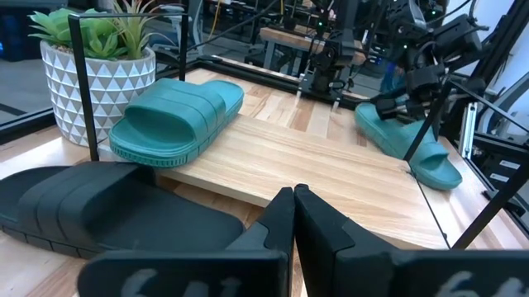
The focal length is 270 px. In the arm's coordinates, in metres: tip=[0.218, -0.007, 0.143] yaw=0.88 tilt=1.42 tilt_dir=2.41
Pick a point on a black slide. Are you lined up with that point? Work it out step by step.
Black slide: at (108, 219)
Where the gripper would land if it went straight down: below the image
Gap right in the image: about -0.125 m
Gap up in the image: about 0.091 m
Image right, in the arm's axes = (cos(yaw), sin(yaw)) = (cos(0.88), sin(0.88)) = (0.637, 0.771)
Image up, in the arm's axes = (-sin(yaw), cos(yaw)) = (-0.771, 0.637)
Move = gap right * image right + gap up * image up = -0.125 * (0.637, 0.771) + 0.091 * (-0.771, 0.637) = (-0.150, -0.038) m
Target = tip + move = (0.218, -0.007) + (-0.150, -0.038) = (0.068, -0.045) m
Length of the move = sqrt((-0.150)^2 + (-0.038)^2) = 0.155 m
Lined up (within 0.02 m)? 0.155 >= 0.02, so no
